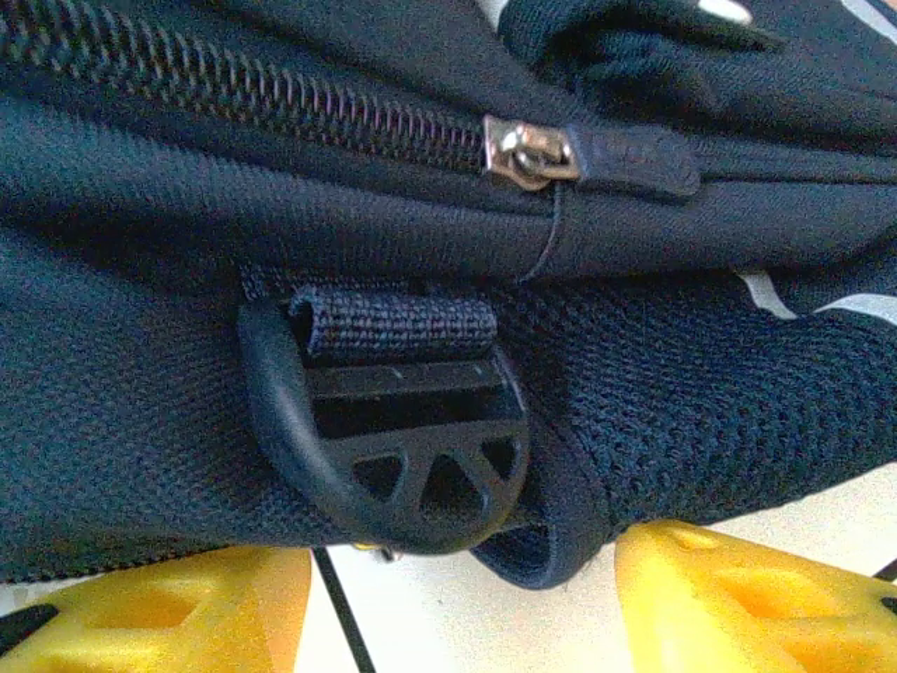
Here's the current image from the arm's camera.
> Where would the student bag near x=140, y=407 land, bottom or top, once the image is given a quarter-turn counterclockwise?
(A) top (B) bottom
(B)
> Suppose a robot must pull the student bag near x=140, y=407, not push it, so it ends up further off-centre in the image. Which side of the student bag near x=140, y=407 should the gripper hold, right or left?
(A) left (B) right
(A)
